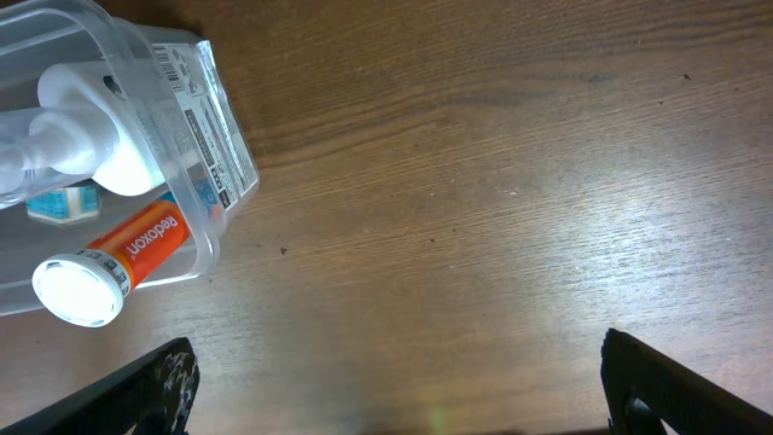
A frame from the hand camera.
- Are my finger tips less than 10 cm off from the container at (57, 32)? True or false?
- false
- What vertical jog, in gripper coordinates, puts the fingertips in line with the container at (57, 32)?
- up: 7.4 cm
